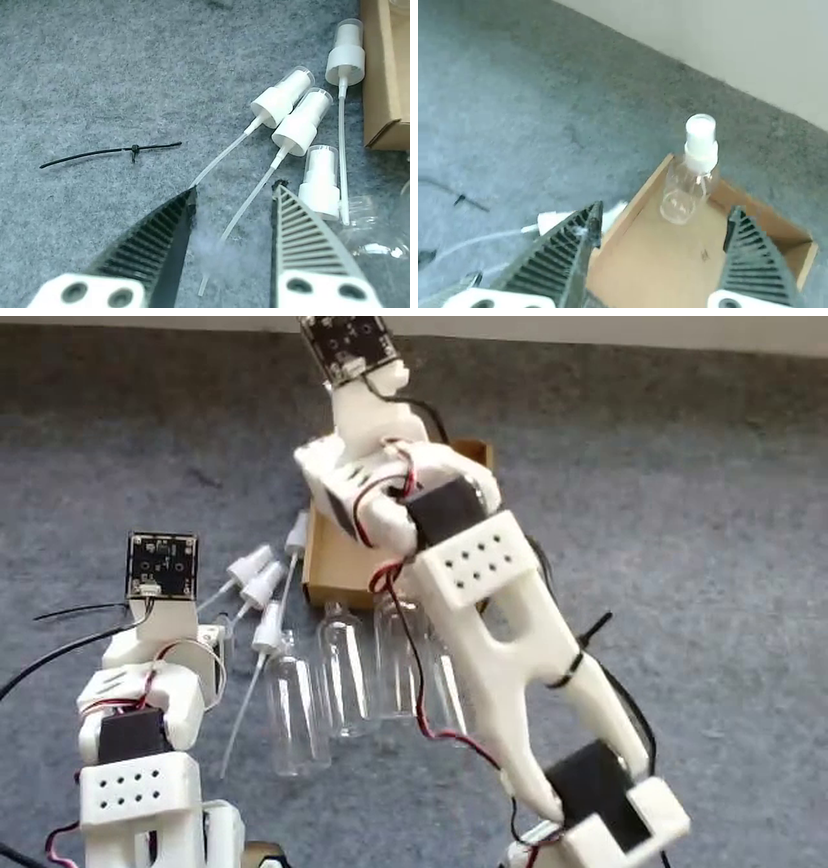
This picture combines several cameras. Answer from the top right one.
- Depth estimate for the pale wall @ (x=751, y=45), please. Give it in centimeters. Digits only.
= 33.6
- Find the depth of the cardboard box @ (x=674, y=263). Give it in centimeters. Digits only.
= 27.8
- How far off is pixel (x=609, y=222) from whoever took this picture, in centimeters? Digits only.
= 27.7
